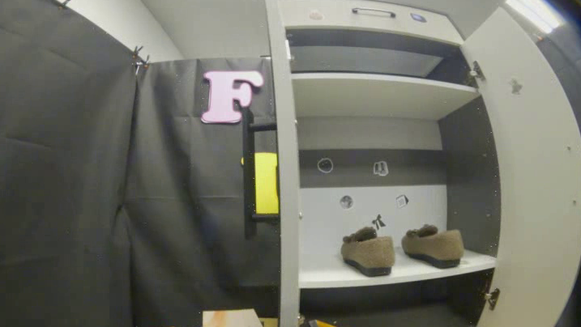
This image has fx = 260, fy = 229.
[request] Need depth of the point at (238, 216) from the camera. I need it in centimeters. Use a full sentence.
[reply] The distance from the camera to the point at (238, 216) is 107.3 cm.
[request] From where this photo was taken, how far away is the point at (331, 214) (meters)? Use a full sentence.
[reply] In camera coordinates, the point at (331, 214) has a depth of 0.792 m.
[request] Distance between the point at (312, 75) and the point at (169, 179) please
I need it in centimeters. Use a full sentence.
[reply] The segment joining the point at (312, 75) and the point at (169, 179) has a length of 85.6 cm.
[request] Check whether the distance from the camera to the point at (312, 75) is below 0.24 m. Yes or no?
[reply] No.
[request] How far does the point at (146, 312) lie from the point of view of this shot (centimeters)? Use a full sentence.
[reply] The distance between the lens and the point at (146, 312) is 94.5 cm.
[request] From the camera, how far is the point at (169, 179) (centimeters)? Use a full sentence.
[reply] From the lens, the point at (169, 179) is about 110.1 cm away.
